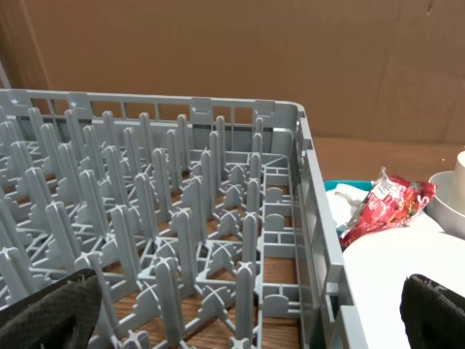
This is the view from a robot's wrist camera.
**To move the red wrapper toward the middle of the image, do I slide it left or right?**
Left

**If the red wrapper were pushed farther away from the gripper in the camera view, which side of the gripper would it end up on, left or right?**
Right

